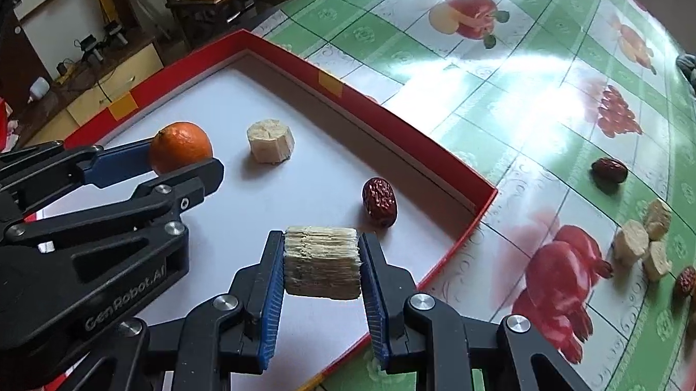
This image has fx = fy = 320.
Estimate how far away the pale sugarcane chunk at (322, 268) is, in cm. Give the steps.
Actual span ≈ 2.5 cm
Edges: (322, 227), (322, 297)
Span in pixels = 297 − 227 = 70 px
Distance from the camera = focal length × actual span ÷ span in pixels = 320 × 2.5 ÷ 70 = 11.4 cm
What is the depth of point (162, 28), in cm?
170.0
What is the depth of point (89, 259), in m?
0.073
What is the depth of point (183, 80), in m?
0.272
